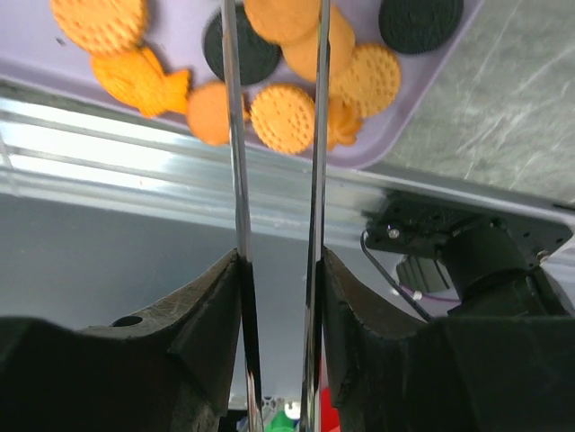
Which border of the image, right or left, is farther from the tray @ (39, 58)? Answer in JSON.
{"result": "right"}
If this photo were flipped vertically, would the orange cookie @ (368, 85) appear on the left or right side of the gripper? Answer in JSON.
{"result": "right"}
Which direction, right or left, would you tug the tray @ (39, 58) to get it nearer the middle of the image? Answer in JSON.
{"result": "right"}
